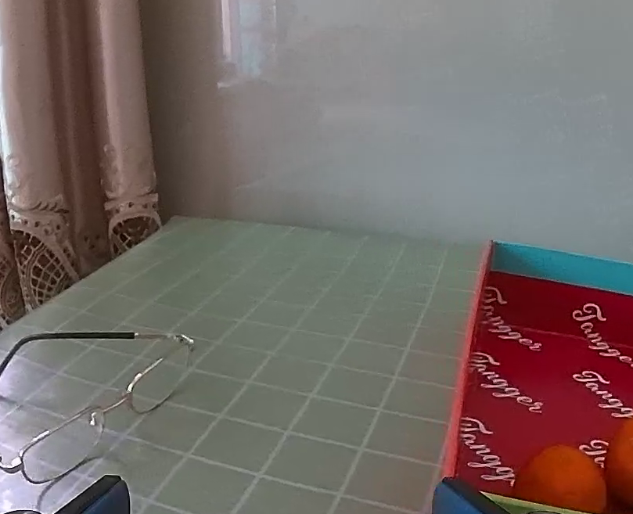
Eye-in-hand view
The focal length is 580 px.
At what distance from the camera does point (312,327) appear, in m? Maybe 0.375 meters.
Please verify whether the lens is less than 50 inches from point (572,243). Yes.
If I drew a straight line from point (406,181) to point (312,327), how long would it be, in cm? I get 24.2 centimeters.
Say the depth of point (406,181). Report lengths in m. Roughly 0.565 meters from the viewpoint.
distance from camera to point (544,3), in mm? Around 466 millimeters.
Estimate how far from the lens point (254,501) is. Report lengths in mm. Its depth is about 226 millimeters.
